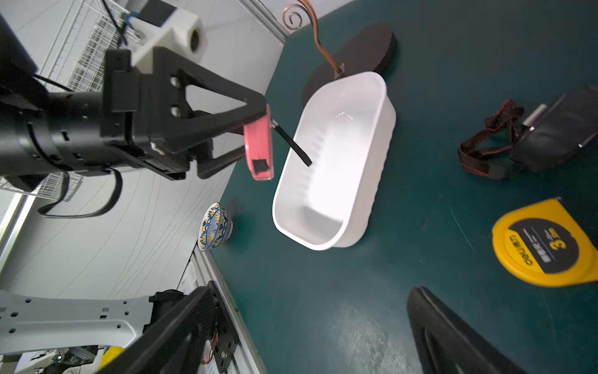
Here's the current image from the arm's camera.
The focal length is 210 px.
Teleop check — nudging the hand 14 cm forward, would it still be short of the yellow tape measure at (545, 250)?
a: Yes
b: No
Answer: b
How far the fingers are from the white storage box at (325, 195)?
a: 60.5 cm
b: 28.1 cm
Answer: b
does the gripper need to shift right to line up with the yellow tape measure at (545, 250)
a: Yes
b: No
Answer: a
